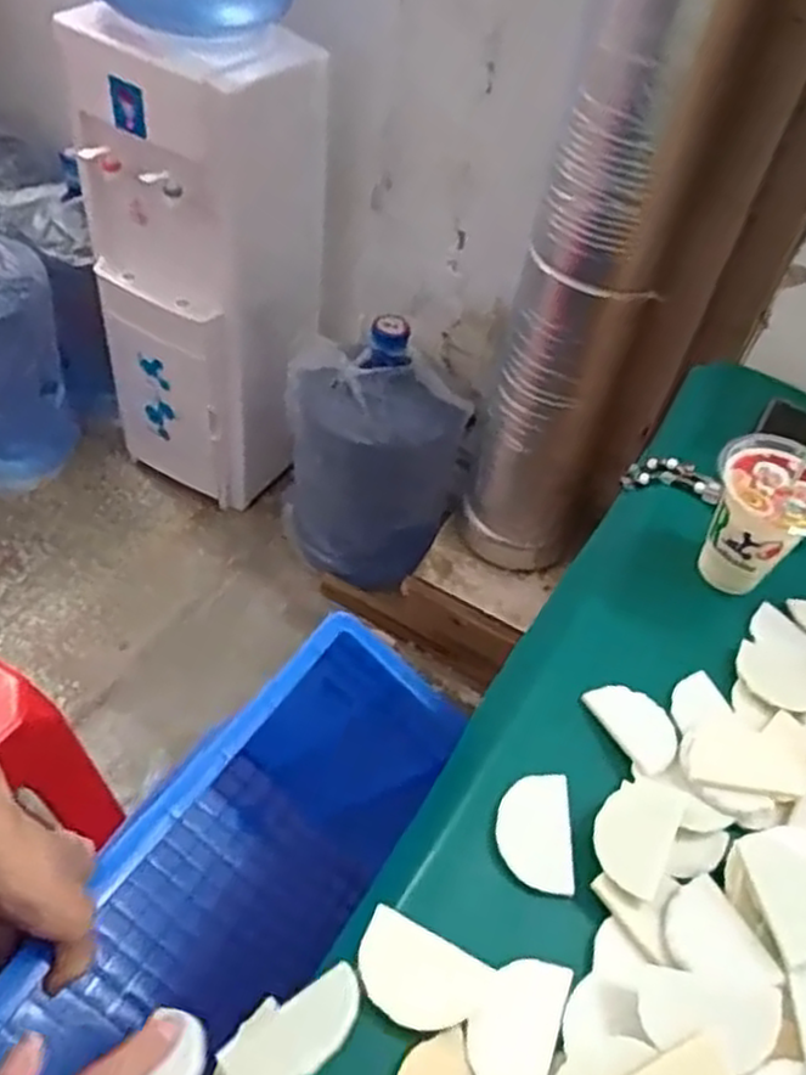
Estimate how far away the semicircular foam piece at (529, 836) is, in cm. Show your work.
Edges: (536, 775), (545, 894)
Real span ~ 6.9 cm
Span in the image = sqrt((545 - 536)**2 + (894 - 775)**2) = 119 px
Focal length ~ 850 px
Distance from the camera = focal length * real span / span in the image = 850 * 6.9 / 119 = 49.3 cm
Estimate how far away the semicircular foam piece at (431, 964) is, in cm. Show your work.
Edges: (359, 943), (476, 1011)
Real span ~ 6.8 cm
Span in the image = sqrt((476 - 359)**2 + (1011 - 943)**2) = 135 px
Distance from the camera = focal length * real span / span in the image = 850 * 6.8 / 135 = 42.8 cm
